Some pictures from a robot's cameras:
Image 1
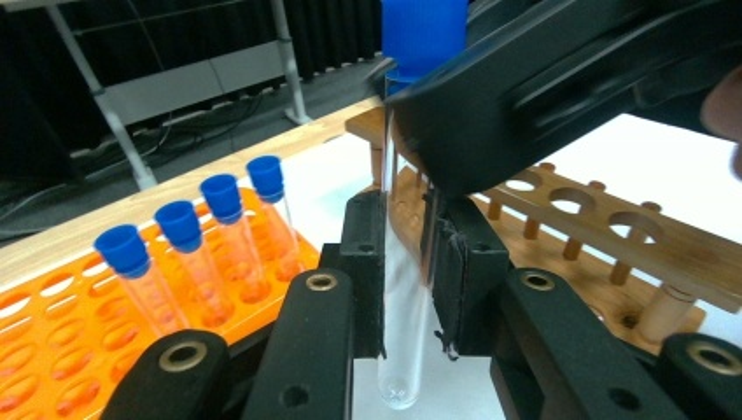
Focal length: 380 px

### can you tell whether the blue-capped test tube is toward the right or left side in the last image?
Left

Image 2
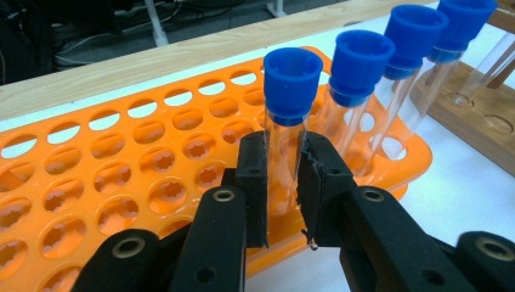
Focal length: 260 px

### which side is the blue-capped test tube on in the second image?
Right

